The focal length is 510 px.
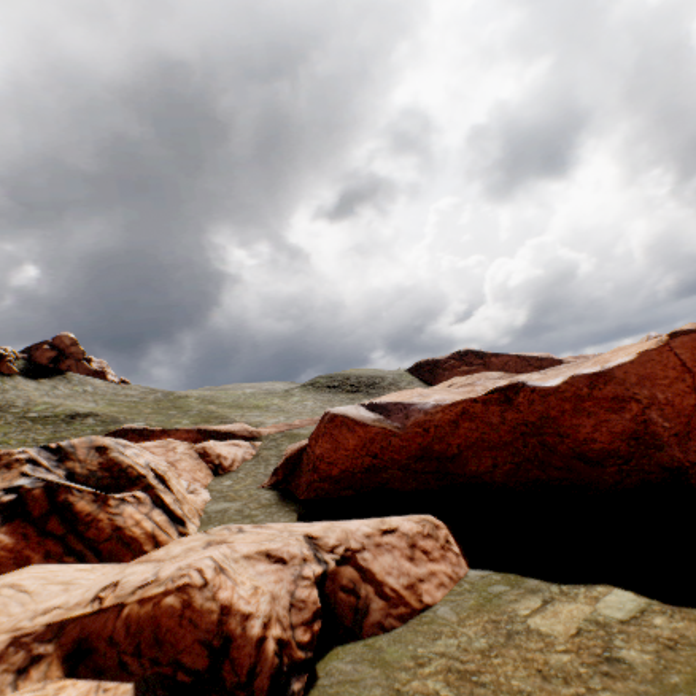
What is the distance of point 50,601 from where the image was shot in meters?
15.0

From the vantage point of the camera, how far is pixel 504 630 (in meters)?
16.2

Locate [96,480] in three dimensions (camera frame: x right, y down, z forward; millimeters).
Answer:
(-12373, 6741, 25210)

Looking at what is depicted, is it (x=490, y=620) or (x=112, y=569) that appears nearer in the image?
(x=490, y=620)

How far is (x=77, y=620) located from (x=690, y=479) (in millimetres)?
28785

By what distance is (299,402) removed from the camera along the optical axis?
66252 mm

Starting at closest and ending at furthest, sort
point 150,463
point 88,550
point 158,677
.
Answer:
point 158,677 < point 88,550 < point 150,463

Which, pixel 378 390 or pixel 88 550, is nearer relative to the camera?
pixel 88 550

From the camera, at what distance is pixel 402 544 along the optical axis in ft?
66.2

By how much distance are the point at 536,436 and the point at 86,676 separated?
76.5 ft

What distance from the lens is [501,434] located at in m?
28.2

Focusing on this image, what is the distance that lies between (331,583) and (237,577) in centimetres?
374

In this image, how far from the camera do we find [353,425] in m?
29.6

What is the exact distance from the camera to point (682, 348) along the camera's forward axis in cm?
2602

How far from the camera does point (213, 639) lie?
1307cm

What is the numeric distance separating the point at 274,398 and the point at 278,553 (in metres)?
55.1

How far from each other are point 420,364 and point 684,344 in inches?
2094

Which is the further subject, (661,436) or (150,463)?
(150,463)

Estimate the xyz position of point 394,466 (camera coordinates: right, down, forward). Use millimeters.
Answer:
(2896, 7357, 30116)

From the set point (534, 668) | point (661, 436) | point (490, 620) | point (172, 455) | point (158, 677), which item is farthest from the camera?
point (172, 455)

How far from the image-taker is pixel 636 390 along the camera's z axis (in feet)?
83.2

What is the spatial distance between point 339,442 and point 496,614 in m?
14.6

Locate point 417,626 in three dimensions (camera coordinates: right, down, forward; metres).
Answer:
(2.44, 9.85, 16.90)
